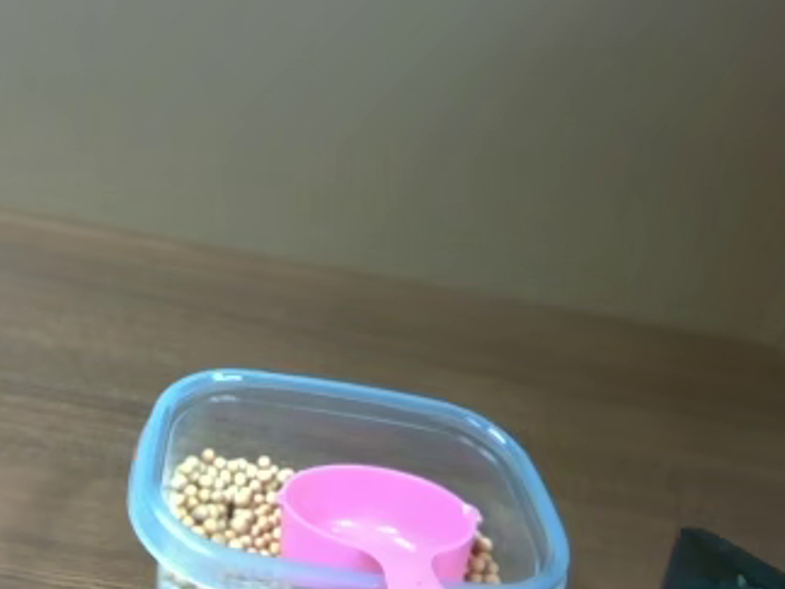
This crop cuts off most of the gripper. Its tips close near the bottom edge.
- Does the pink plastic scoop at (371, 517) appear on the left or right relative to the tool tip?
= right
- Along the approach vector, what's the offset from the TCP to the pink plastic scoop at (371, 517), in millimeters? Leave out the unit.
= 182
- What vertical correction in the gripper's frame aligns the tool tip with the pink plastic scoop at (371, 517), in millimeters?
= down 154
